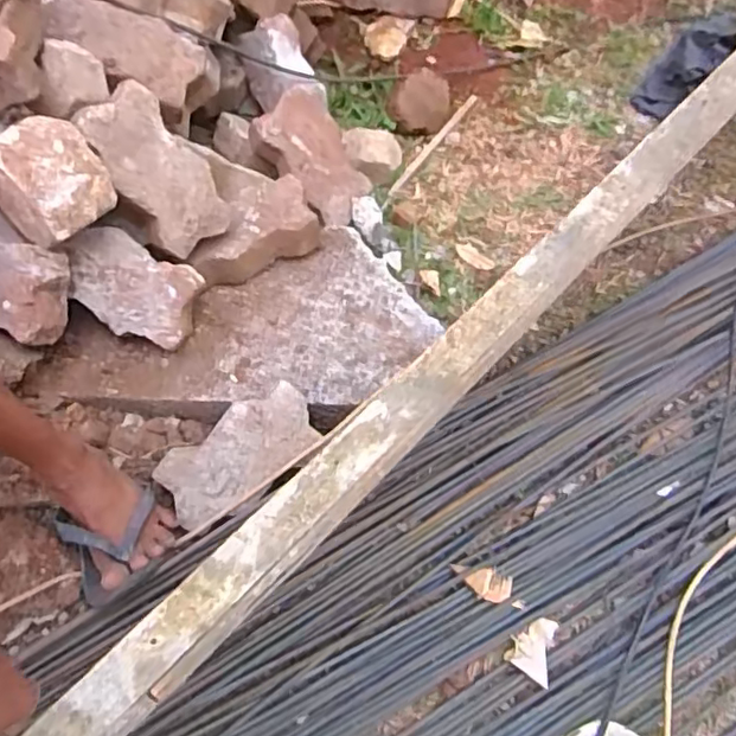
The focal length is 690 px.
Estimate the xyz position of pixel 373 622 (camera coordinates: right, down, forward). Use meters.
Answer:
(0.007, 0.301, 0.793)

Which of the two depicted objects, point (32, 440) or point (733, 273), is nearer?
point (32, 440)

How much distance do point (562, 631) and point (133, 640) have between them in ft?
1.779

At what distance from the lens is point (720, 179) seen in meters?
1.215

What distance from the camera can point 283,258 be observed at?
3.377 feet

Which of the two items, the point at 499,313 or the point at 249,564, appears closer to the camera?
the point at 249,564

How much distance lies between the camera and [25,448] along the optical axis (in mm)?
705

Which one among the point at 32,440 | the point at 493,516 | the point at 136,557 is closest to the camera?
the point at 32,440

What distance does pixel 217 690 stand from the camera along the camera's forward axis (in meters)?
0.741

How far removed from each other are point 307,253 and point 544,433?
433 mm

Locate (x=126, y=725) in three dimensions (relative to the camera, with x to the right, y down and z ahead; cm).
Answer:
(-16.2, 24.0, 44.0)

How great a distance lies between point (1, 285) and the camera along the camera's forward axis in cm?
81.5

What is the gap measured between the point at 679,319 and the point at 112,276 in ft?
2.507

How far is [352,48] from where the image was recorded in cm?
135.4

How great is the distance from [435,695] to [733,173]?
989 mm

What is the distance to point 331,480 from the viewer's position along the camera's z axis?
0.536 m

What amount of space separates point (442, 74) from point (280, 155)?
0.410 m

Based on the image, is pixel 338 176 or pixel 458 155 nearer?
pixel 338 176

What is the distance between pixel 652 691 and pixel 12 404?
2.509 ft

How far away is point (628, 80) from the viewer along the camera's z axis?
131.0 cm

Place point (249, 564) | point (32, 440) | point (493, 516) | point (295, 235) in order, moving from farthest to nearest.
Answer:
1. point (295, 235)
2. point (493, 516)
3. point (32, 440)
4. point (249, 564)

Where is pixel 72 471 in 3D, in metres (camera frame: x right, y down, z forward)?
(-0.338, 0.118, 0.772)

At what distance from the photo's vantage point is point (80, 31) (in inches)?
36.00
